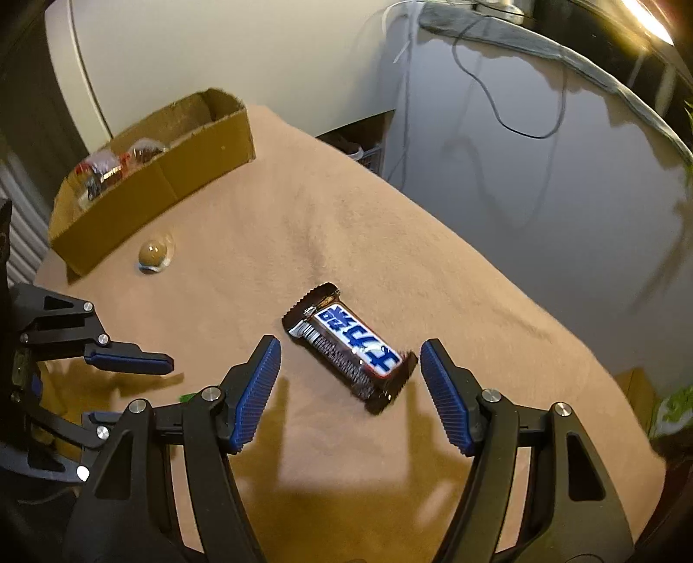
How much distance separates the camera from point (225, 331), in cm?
16.4 cm

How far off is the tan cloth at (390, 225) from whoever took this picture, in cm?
20.9 cm

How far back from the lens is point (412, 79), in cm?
50.7 cm

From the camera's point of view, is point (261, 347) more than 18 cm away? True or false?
false

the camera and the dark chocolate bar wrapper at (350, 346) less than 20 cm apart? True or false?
true

